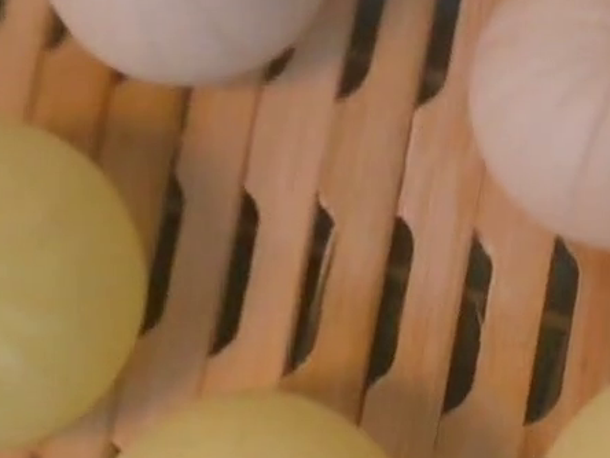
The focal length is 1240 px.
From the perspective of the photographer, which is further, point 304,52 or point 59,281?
point 304,52

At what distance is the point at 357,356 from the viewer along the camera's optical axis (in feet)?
0.693

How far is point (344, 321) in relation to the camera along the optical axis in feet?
0.698

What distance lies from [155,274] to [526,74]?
0.250 ft

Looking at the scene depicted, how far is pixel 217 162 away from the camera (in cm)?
22.0

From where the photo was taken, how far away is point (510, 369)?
0.678 ft

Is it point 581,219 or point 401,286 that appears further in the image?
point 401,286

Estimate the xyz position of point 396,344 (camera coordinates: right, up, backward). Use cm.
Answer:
(1.6, -2.0, -21.2)

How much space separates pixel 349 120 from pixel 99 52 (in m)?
0.044

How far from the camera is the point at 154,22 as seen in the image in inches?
8.09

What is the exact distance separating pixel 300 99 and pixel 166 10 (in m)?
0.030

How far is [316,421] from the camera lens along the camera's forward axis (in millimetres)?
185

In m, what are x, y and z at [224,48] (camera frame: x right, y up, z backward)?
(-0.013, 0.029, -0.209)

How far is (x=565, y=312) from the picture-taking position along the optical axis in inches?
8.13

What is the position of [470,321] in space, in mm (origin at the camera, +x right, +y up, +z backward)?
(28, -16, -211)

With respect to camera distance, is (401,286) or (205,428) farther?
(401,286)

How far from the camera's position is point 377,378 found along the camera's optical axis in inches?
8.38

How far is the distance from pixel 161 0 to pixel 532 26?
60mm

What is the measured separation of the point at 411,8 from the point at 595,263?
54 mm

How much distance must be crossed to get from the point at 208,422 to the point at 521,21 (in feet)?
0.243

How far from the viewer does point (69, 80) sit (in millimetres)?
224
